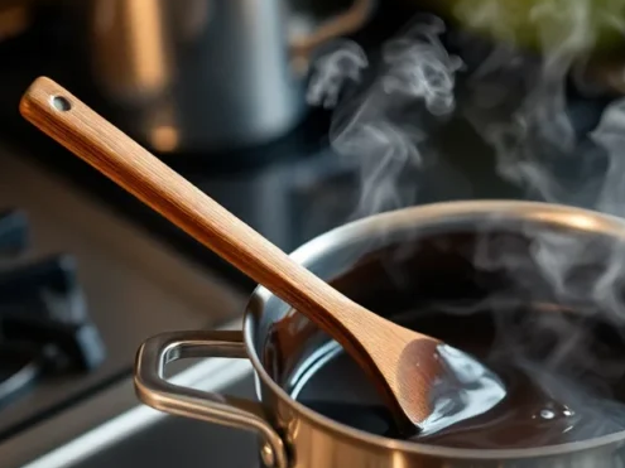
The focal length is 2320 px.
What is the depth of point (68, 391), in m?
1.007
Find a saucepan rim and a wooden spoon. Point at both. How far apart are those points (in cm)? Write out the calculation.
Saucepan rim: pixel (510, 212), depth ~ 88.6 cm
Wooden spoon: pixel (360, 333), depth ~ 83.5 cm
Difference in the image plane ~ 7.1 cm
Depth difference = 88.6 - 83.5 = 5.1 cm
Distance = sqrt(difference in the image plane**2 + depth difference**2) = sqrt(7.1**2 + 5.1**2) = 8.7 cm
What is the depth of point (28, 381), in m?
1.009
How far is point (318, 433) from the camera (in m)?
0.774
